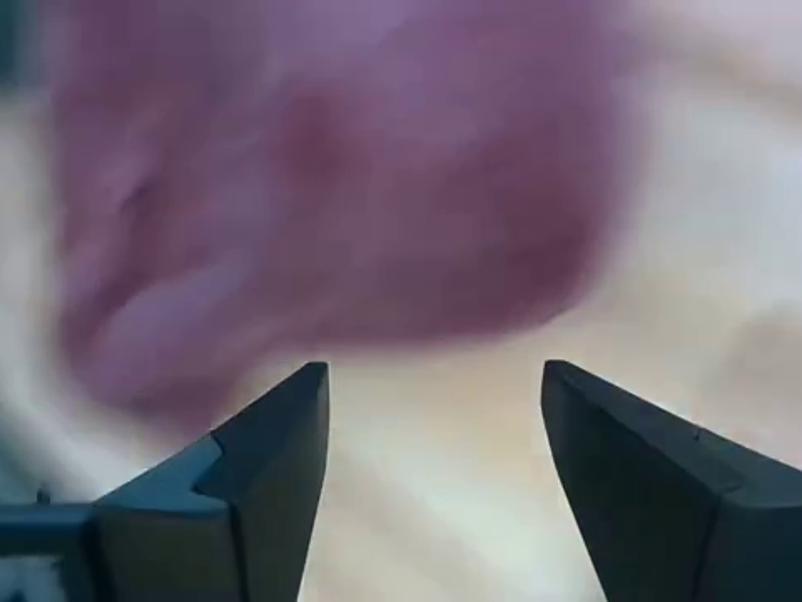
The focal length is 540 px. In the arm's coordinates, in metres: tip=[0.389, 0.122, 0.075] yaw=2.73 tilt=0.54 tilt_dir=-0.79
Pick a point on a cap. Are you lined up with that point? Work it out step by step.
Cap: at (333, 186)
Where the gripper would land: (545, 322)
Offset right in the image ≈ -0.082 m
Offset up in the image ≈ 0.046 m
Image right, in the arm's axes = (cos(yaw), sin(yaw)) = (cos(2.73), sin(2.73)) = (-0.916, 0.400)
Image up, in the arm's axes = (-sin(yaw), cos(yaw)) = (-0.400, -0.916)
Move = offset right × image right + offset up × image up = -0.082 × (-0.916, 0.400) + 0.046 × (-0.400, -0.916) = (0.057, -0.075) m
Goal = tip + move = (0.389, 0.122) + (0.057, -0.075) = (0.446, 0.047) m
Distance to move = √(0.057² + (-0.075)²) = 0.094 m
Lined up (within 0.02 m)? 0.094 ≥ 0.02, so no
